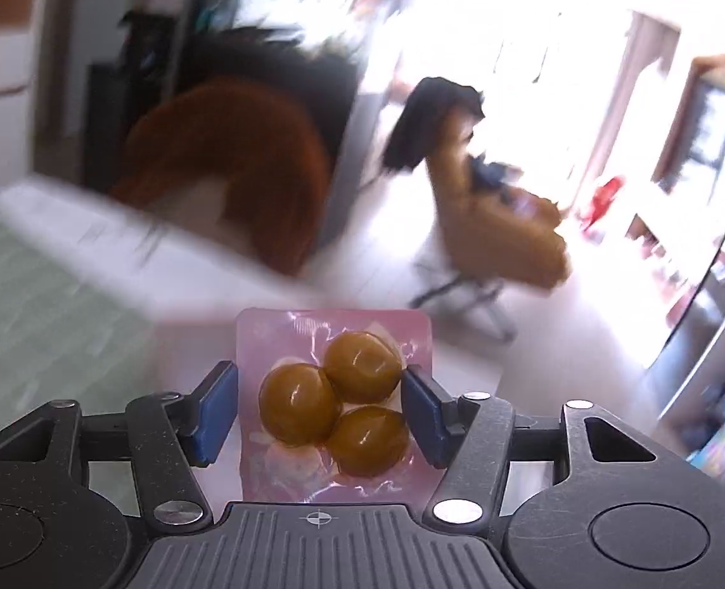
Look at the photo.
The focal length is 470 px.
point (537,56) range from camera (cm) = 390.4
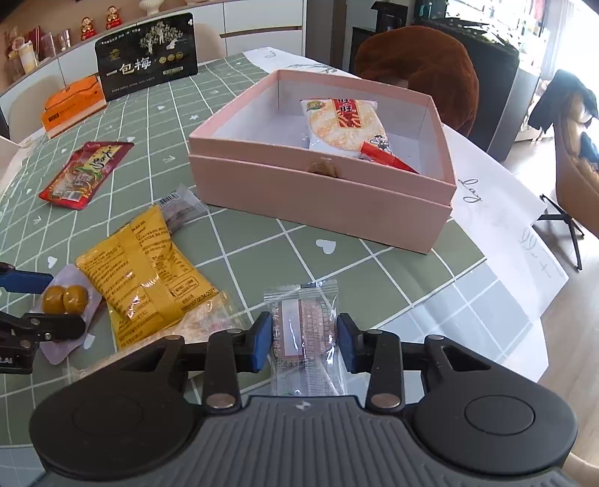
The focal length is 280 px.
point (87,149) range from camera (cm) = 28.5
